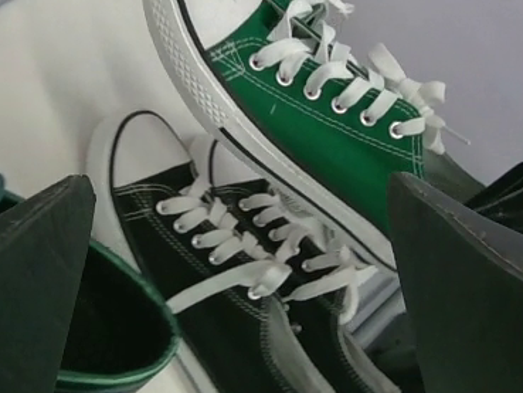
* **the black sneaker at (260, 389) sideways distance from gripper (inches; count right as positive):** +0.6
* **the black sneaker at (260, 389) forward distance from tips along the tool axis (inches):** 0.6
